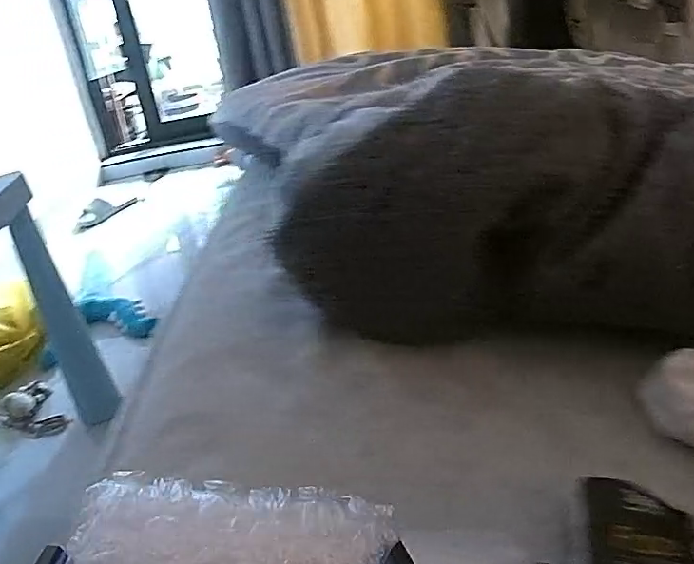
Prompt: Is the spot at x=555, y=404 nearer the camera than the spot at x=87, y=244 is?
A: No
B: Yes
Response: B

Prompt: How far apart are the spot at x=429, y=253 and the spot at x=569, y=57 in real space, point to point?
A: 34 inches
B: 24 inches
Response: A

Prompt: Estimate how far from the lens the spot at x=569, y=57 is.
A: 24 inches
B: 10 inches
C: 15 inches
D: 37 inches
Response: D

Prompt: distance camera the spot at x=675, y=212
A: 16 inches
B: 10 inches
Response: B

